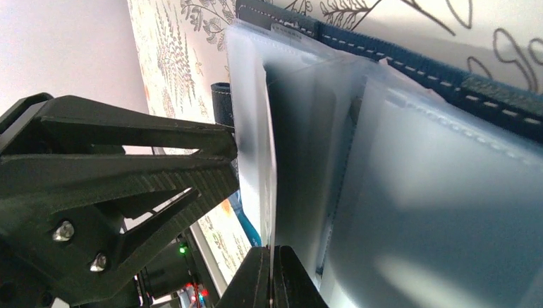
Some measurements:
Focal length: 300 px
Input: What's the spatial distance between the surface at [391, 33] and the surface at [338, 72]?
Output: 14 millimetres or so.
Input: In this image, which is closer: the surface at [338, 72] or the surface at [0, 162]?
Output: The surface at [338, 72] is in front.
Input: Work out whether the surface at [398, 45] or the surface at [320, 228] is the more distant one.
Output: Looks like the surface at [320, 228].
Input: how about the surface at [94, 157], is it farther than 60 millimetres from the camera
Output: Yep.
